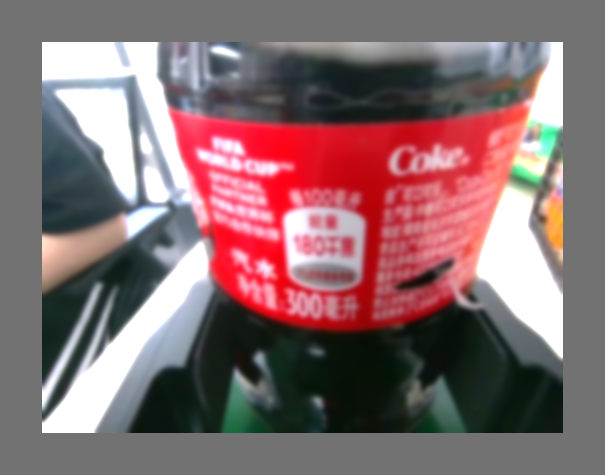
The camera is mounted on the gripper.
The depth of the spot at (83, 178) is 0.418 m.
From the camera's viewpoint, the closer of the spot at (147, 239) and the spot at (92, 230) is the spot at (92, 230).
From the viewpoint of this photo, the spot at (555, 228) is 0.271 m away.
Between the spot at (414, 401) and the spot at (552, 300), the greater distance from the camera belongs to the spot at (552, 300).
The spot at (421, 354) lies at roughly 0.065 m from the camera.
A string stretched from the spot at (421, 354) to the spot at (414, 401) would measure 0.015 m.
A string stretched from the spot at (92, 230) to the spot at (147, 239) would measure 0.156 m.
